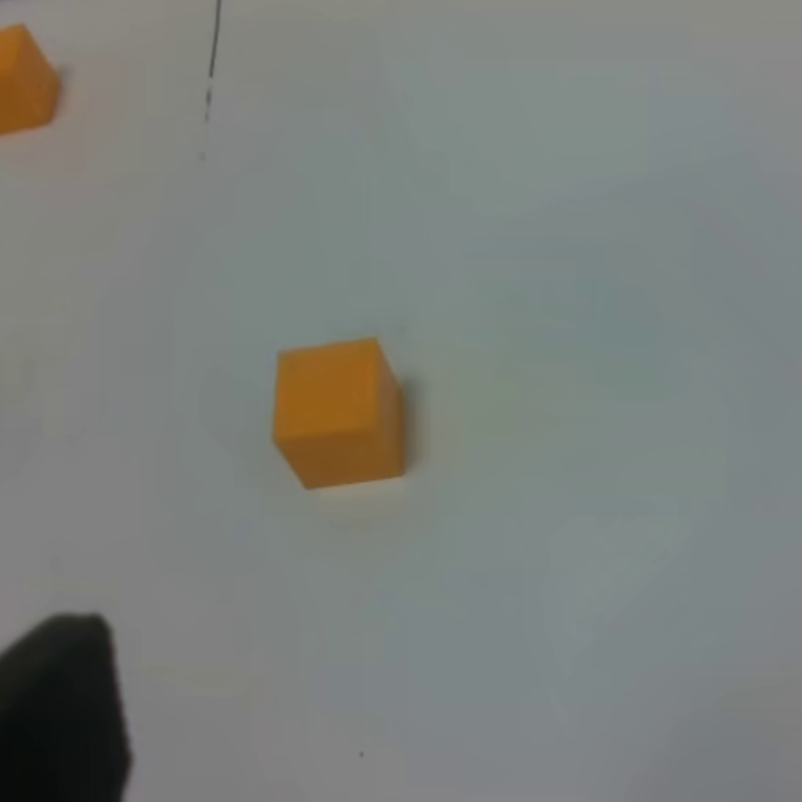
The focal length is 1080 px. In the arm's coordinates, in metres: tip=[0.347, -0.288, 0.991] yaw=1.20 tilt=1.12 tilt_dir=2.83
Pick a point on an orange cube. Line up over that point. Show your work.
Orange cube: at (338, 417)
Where the gripper would land: below the picture
Gap right in the picture ≈ -0.056 m
Gap up in the picture ≈ 0.162 m
Picture right, in the arm's axes = (cos(yaw), sin(yaw)) = (cos(1.20), sin(1.20)) = (0.362, 0.932)
Picture up, in the arm's axes = (-sin(yaw), cos(yaw)) = (-0.932, 0.362)
Move = gap right × picture right + gap up × picture up = -0.056 × (0.362, 0.932) + 0.162 × (-0.932, 0.362) = (-0.171, 0.006) m
Goal = tip + move = (0.347, -0.288) + (-0.171, 0.006) = (0.176, -0.282) m
Length of the move = √((-0.171)² + 0.006²) = 0.171 m
Lined up already (within 0.02 m)? 0.171 ≥ 0.02, so no
